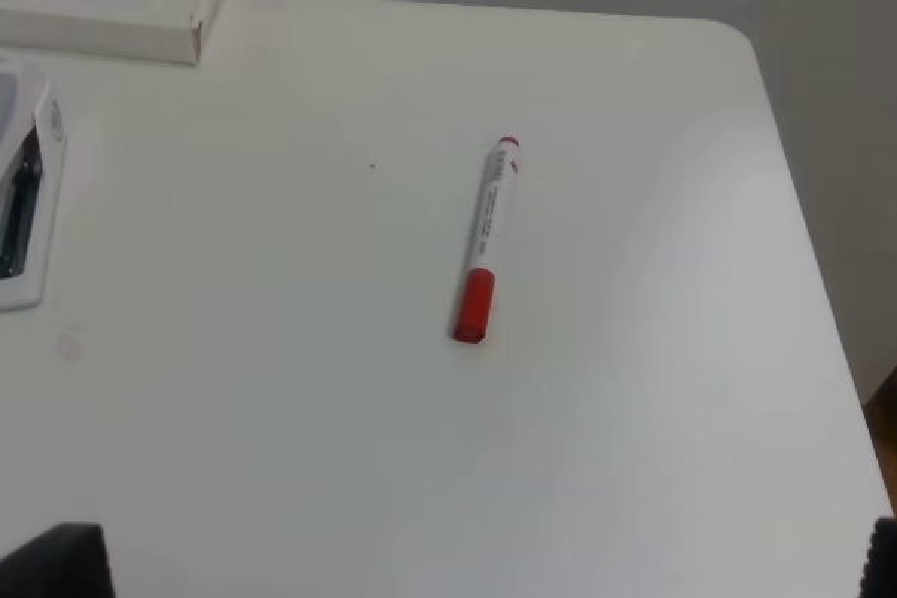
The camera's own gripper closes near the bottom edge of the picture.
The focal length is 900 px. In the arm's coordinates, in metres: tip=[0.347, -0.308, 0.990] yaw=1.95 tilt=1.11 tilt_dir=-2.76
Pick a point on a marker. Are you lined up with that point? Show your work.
Marker: at (485, 237)
Going straight down, the gripper lands: below the picture
Error right in the picture ≈ 0.012 m
Error up in the picture ≈ 0.324 m
Picture right, in the arm's axes = (cos(yaw), sin(yaw)) = (cos(1.95), sin(1.95)) = (-0.370, 0.929)
Picture up, in the arm's axes = (-sin(yaw), cos(yaw)) = (-0.929, -0.370)
Move = error right * picture right + error up * picture up = 0.012 * (-0.370, 0.929) + 0.324 * (-0.929, -0.370) = (-0.305, -0.109) m
New position = tip + move = (0.347, -0.308) + (-0.305, -0.109) = (0.042, -0.417) m
Distance to move = sqrt((-0.305)^2 + (-0.109)^2) = 0.324 m
Lined up (within 0.02 m)? 0.324 >= 0.02, so no
